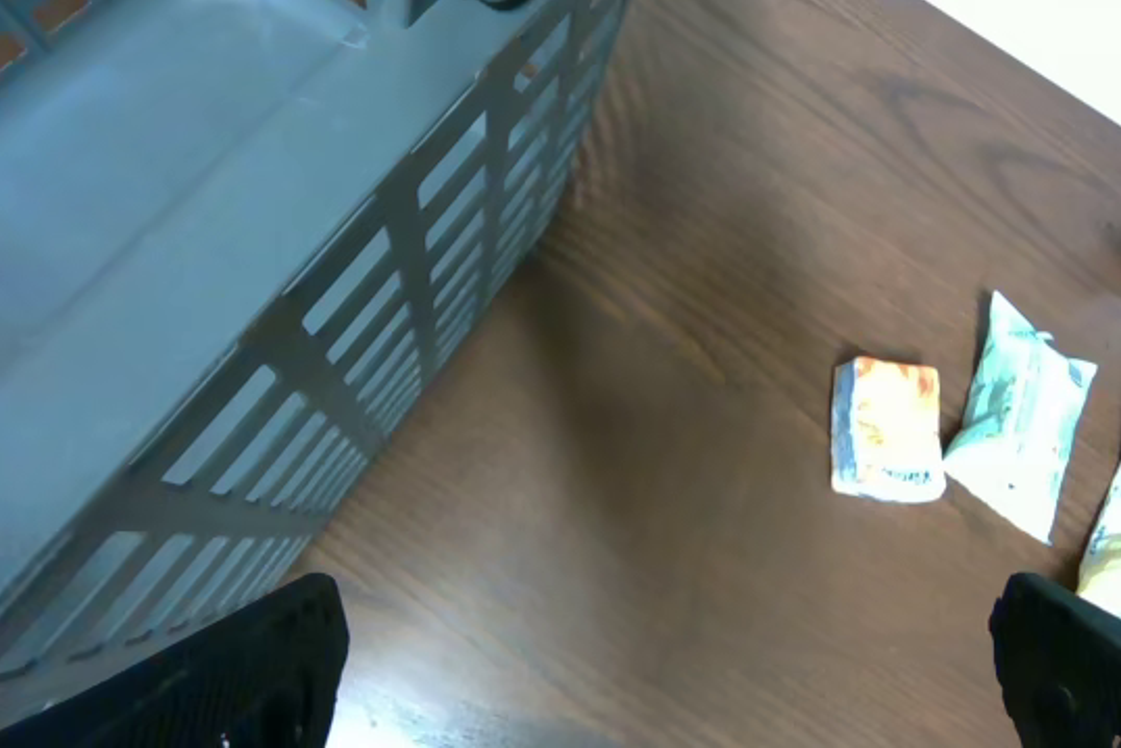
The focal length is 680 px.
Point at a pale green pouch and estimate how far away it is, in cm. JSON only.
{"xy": [1007, 455], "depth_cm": 36.3}
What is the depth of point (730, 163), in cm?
42.0
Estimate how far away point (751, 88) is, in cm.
44.1
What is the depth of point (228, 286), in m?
0.079
